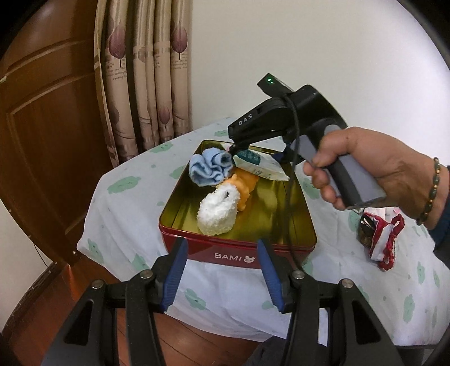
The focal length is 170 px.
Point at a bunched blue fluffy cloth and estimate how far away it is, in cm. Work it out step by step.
Pixel: (208, 171)
Edge pixels: (189, 174), (232, 160)
Size in pixels = sqrt((232 - 189)^2 + (174 - 160)^2) = 45 px
Actual size ≈ 6.6 cm
Depth = focal length * actual size / size in pixels = 170 * 6.6 / 45 = 24.9 cm
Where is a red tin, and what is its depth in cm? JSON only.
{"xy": [236, 253], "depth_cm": 17.6}
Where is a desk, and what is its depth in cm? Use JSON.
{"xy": [118, 213], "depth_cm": 25.0}
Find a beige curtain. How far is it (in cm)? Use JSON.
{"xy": [146, 70], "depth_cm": 50.8}
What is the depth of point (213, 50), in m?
0.552
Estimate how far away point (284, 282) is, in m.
0.070
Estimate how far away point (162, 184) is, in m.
0.299
